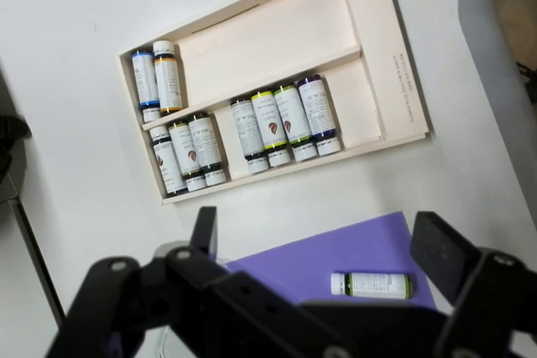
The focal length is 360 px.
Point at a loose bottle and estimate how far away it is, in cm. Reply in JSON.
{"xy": [379, 285], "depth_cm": 36.9}
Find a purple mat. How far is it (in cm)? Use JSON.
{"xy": [356, 238], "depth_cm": 39.2}
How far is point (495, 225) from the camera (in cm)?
35.5
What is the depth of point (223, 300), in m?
0.088
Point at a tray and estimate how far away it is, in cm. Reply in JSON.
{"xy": [271, 38], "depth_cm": 39.2}
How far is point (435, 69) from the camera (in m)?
0.353
